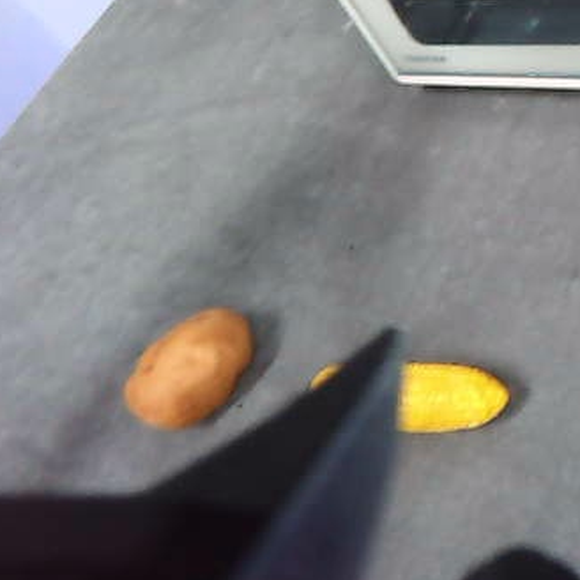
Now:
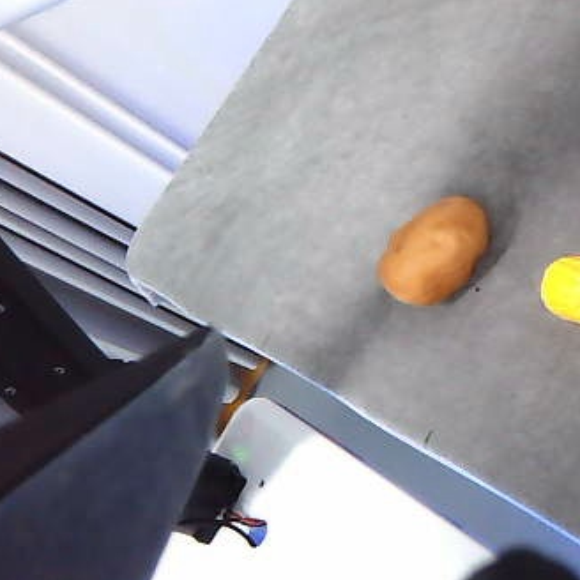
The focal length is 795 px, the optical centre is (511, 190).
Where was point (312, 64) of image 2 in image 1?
[51, 171]
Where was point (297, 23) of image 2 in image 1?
[35, 127]
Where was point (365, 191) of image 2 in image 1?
[111, 308]
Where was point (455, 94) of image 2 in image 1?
[217, 202]
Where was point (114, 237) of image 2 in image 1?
out of view
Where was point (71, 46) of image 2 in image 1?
out of view
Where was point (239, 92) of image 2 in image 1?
out of view
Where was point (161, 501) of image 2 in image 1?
on the gripper
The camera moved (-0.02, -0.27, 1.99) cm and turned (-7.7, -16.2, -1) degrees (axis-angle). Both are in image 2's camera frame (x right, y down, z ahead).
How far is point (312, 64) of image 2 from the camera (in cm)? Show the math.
Same point in image 1: (51, 171)
Lens distortion: small
With the camera's turn undone = (51, 171) rotated by (7.7, 16.2, 1) degrees = (313, 65)
Disparity in x = 313 - 312 = 1 px, too small to triangulate
Depth ≈ 89.8 cm
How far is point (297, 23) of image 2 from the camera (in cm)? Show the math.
Same point in image 1: (35, 127)
Lens distortion: small
With the camera's turn undone = (35, 127) rotated by (7.7, 16.2, 1) degrees = (299, 25)
Disparity in x = 299 - 297 = 2 px, too small to triangulate
Depth ≈ 96.5 cm
